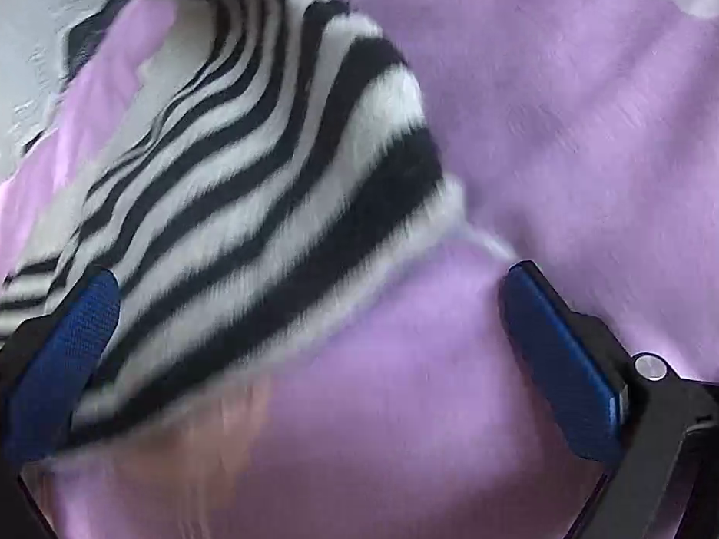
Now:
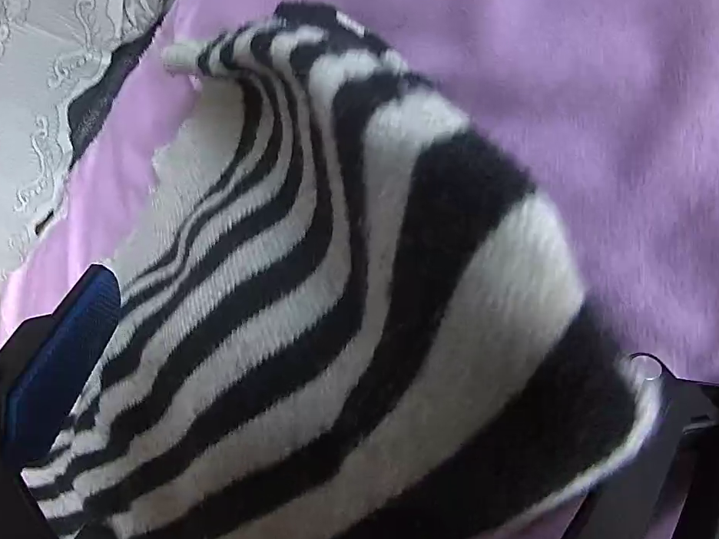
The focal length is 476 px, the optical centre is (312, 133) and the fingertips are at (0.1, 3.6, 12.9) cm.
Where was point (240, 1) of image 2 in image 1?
out of view
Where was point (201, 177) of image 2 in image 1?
[177, 78]
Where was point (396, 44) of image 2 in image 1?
out of view
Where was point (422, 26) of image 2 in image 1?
out of view
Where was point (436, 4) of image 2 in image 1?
out of view
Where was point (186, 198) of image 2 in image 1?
[163, 95]
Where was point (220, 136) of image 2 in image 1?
[195, 46]
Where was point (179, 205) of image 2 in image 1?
[157, 102]
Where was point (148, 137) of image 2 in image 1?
[137, 51]
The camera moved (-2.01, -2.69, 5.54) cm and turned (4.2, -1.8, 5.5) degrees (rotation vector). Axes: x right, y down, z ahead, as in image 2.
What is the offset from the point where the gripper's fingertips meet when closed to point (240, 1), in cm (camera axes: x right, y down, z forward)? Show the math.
Same point in image 1: out of view, so can't triangulate
Depth ≈ 25.2 cm
Right of the camera ≈ -4.0 cm
Down from the camera ≈ -7.3 cm
From the fingertips = (right, down, depth) - fingertips = (-4.0, -7.3, 25.2) - (0.1, 3.6, 12.9) = (-4.1, -10.9, 12.3) cm
Between the fingers? no
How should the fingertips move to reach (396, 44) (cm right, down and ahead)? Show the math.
Same point in image 1: out of view, so can't triangulate
Depth ≈ 15.7 cm
Right of the camera = (x - centre x) × depth / focal length = (396 - 312) × 15.7 / 476 = 2.8 cm
Down from the camera = (y - centre y) × depth / focal length = (44 - 133) × 15.7 / 476 = -2.9 cm
From the fingertips = (right, down, depth) - fingertips = (2.8, -2.9, 15.7) - (0.1, 3.6, 12.9) = (2.7, -6.5, 2.8) cm
Between the fingers? no
